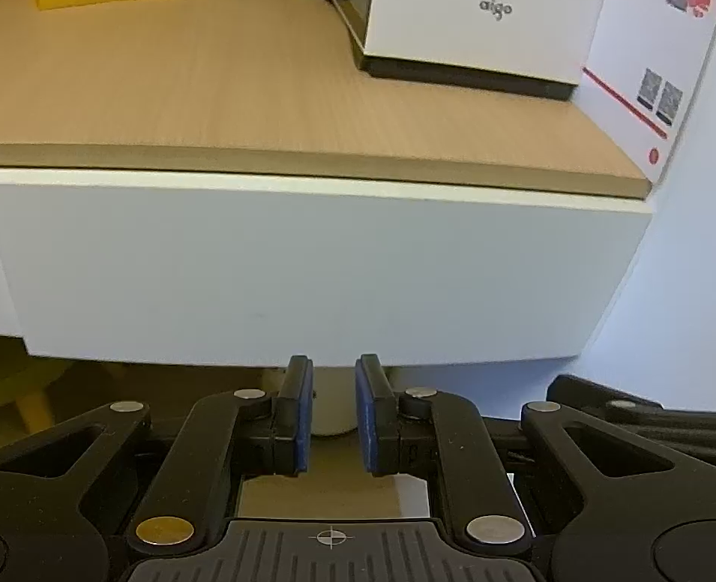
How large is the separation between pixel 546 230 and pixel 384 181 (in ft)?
0.42

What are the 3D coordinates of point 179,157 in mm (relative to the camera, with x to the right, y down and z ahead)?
(-107, -79, 317)

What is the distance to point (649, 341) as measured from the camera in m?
0.40

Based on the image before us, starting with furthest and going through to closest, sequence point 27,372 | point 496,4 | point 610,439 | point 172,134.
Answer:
point 27,372
point 496,4
point 172,134
point 610,439

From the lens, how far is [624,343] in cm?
42.9

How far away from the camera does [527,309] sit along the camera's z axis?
441mm

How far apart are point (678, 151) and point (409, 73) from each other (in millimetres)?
229

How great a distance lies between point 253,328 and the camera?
409 mm

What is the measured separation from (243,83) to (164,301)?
17.3 centimetres

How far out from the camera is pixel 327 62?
0.46 m

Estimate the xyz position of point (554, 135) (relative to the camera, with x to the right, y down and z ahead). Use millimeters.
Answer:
(155, -118, 408)

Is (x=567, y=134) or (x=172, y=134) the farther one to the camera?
(x=567, y=134)

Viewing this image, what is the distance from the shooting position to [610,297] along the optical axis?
446 mm

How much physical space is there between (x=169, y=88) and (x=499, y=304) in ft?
0.98

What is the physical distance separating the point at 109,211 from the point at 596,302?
0.38 m

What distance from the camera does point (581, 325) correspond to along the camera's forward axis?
465 millimetres

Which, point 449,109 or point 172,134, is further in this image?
point 449,109

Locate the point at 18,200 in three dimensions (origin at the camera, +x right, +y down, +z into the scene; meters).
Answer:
(-0.215, -0.053, 0.305)

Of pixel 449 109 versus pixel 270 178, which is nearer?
pixel 270 178

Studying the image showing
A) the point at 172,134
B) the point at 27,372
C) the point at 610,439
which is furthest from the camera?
the point at 27,372

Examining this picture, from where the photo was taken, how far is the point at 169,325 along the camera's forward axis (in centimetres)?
39.7

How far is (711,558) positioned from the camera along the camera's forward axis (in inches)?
2.06

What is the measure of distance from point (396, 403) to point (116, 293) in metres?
0.31
